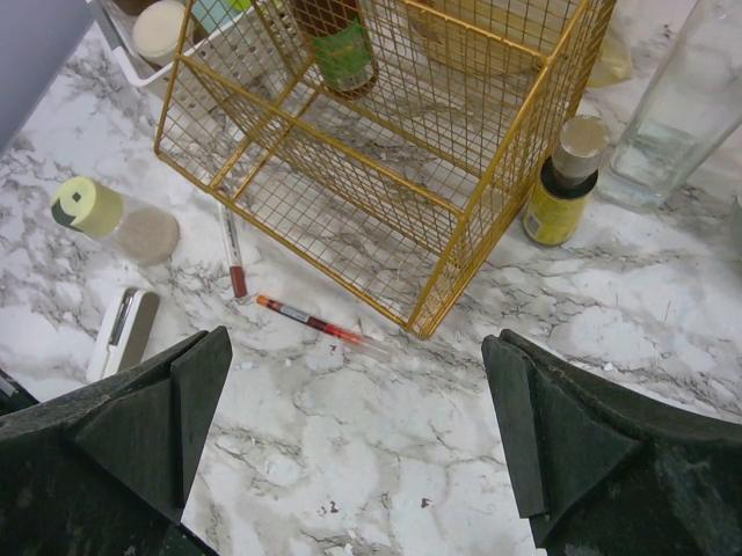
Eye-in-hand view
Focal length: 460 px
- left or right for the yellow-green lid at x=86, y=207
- left
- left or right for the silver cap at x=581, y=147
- right
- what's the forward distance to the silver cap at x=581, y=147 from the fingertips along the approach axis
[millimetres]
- 143 millimetres
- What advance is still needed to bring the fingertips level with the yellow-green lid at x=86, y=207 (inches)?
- 8.6 inches
